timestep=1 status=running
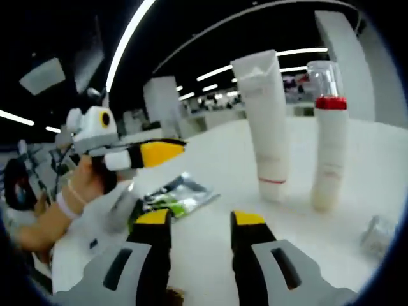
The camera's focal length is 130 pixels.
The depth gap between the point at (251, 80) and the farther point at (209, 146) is 15 inches.
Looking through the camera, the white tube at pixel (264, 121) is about 5 inches away.
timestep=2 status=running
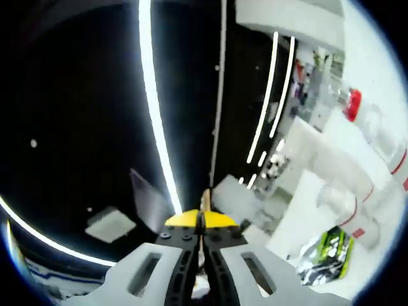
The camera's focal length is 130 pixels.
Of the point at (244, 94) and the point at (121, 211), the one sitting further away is the point at (244, 94).
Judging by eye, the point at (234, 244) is 2 inches from the camera.
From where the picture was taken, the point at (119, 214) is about 84 inches away.
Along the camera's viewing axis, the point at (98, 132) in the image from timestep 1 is 6 inches out.
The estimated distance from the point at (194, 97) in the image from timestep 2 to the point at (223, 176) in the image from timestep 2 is 126 inches.
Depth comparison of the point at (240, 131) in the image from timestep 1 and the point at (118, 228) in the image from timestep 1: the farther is the point at (240, 131) in the image from timestep 1.
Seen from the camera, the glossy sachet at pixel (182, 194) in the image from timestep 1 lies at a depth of 9 inches.
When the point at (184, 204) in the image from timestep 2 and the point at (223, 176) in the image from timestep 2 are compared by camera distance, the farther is the point at (223, 176) in the image from timestep 2.
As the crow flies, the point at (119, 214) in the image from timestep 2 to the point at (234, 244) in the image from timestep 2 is 115 inches.
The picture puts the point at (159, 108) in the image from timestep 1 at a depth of 158 inches.
